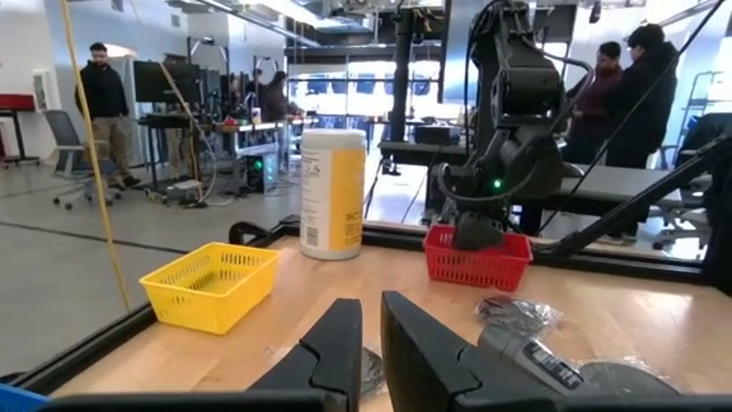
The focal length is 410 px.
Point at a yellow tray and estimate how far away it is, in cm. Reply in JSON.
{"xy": [182, 293], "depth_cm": 45.4}
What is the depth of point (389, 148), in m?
1.320
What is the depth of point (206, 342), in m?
0.457
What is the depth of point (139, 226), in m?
3.446
